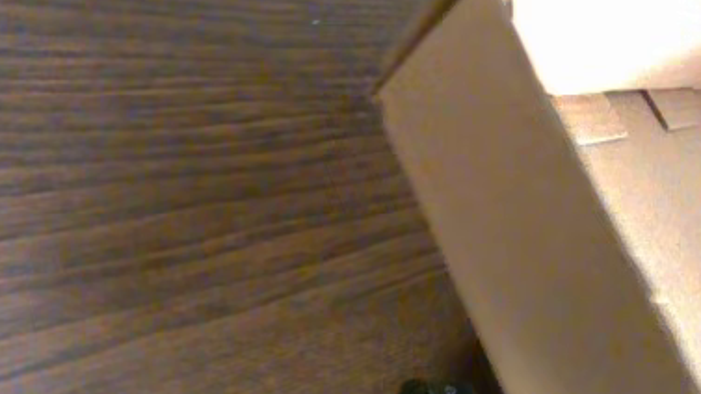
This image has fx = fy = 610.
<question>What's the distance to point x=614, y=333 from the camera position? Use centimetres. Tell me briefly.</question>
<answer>From where the picture was taken, point x=614, y=333 is about 9.1 cm away.</answer>
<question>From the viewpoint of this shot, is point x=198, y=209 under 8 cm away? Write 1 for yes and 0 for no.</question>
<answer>0</answer>
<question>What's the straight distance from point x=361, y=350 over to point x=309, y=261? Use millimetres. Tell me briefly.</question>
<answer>As the crow flies, point x=361, y=350 to point x=309, y=261 is 31 mm.</answer>
